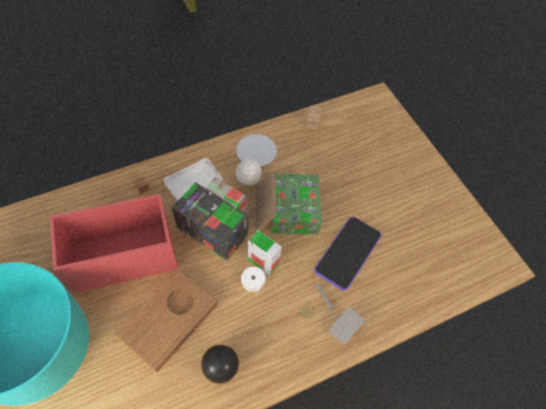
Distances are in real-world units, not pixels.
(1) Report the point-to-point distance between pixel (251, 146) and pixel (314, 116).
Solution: About 16.2 cm
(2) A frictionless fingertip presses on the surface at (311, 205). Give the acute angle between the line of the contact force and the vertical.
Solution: About 0°
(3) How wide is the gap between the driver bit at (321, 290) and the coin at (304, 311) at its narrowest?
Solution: About 2.9 cm
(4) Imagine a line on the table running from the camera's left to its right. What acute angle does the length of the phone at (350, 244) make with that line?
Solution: About 56°
